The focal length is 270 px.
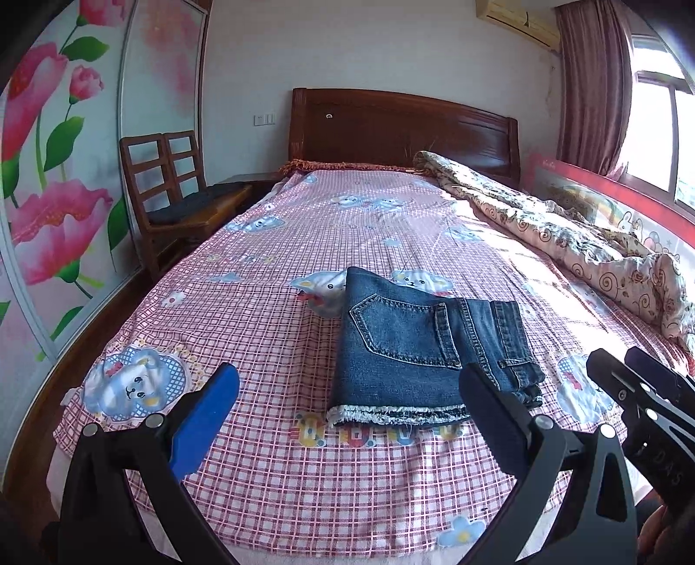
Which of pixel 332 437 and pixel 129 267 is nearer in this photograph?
pixel 332 437

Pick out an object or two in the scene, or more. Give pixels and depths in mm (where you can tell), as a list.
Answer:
- flowered wardrobe (52, 173)
- wooden headboard (404, 125): 1594 mm
- crumpled patterned quilt (565, 234): 622 mm
- pink checked bed sheet (243, 312): 388 mm

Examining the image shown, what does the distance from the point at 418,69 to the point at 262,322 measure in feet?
6.777

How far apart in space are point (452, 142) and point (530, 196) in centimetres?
75.0

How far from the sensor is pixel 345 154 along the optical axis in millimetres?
1684

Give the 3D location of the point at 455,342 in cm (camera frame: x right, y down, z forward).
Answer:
(13.5, 6.3, 31.2)

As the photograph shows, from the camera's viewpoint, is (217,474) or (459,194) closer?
(217,474)

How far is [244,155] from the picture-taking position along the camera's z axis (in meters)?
1.749

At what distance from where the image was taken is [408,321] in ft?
1.134

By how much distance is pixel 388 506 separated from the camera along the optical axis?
0.563 feet

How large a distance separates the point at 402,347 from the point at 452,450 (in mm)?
132

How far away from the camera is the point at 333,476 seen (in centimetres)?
19.7

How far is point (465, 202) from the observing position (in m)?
1.021

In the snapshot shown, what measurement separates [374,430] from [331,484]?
72mm

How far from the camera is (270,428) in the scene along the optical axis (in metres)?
0.235

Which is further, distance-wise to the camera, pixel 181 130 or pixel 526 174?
pixel 526 174

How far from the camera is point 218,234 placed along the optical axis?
0.663 meters

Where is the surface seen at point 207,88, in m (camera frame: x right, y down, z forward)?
(-1.081, -1.573, 1.410)
